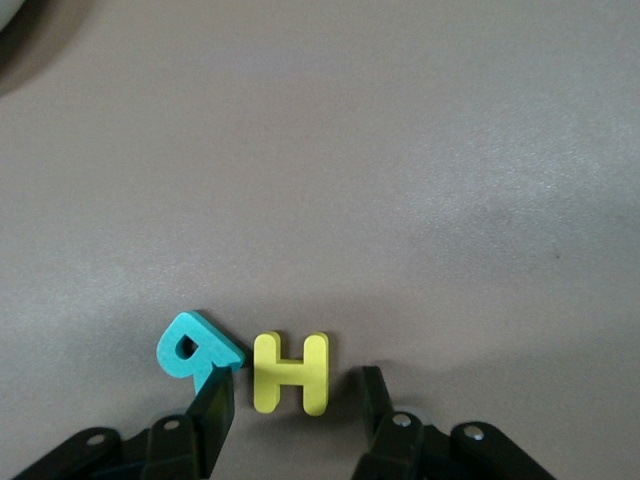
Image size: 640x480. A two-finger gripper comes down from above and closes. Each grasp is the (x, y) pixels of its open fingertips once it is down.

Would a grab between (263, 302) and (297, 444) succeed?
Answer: Yes

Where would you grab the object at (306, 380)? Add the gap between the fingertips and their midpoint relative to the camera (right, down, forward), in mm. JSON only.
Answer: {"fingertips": [[232, 298], [362, 440]], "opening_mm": 79, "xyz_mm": [-11, 53, 161]}

